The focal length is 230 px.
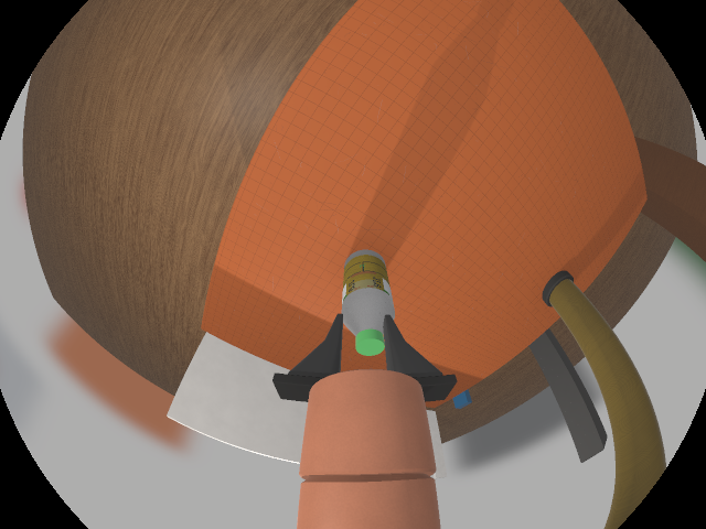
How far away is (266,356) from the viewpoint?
492mm

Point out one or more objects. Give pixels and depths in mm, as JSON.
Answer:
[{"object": "bottle", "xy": [366, 300], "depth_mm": 249}]

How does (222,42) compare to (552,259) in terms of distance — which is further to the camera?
(222,42)

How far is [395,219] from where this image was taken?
1.030ft

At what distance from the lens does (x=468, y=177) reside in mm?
277

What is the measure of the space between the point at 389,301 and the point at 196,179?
1.27 metres

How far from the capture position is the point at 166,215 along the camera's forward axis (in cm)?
110.8

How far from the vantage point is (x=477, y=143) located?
0.821 ft

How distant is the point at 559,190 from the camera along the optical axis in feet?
0.89

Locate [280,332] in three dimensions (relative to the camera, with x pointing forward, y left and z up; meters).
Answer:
(0.441, 0.146, -0.137)

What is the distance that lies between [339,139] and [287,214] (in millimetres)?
124

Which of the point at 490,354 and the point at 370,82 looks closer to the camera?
the point at 370,82

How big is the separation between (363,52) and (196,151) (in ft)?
3.80

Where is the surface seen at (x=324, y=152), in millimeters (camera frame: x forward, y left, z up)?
(265, 35, 139)

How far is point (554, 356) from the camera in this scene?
31.38 inches

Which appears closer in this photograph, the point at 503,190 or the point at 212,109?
the point at 503,190

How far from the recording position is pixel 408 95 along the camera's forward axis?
223 millimetres

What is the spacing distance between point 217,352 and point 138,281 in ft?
5.48
